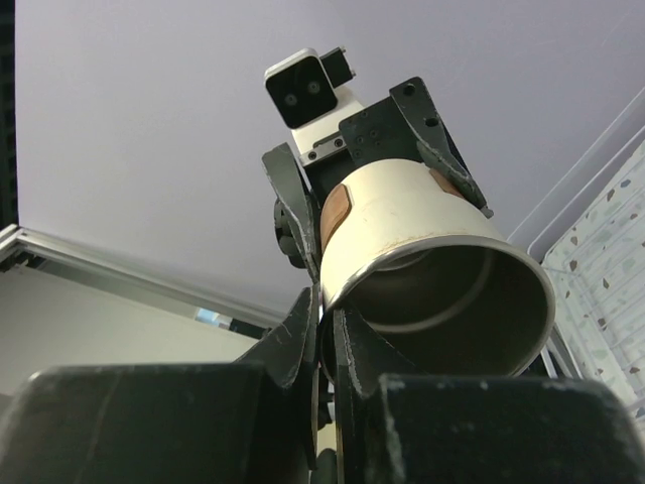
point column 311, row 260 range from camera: 182 millimeters
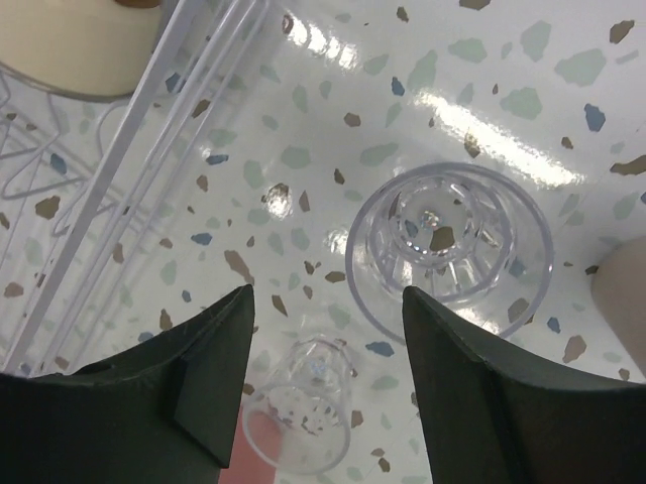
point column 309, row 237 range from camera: 267 millimeters
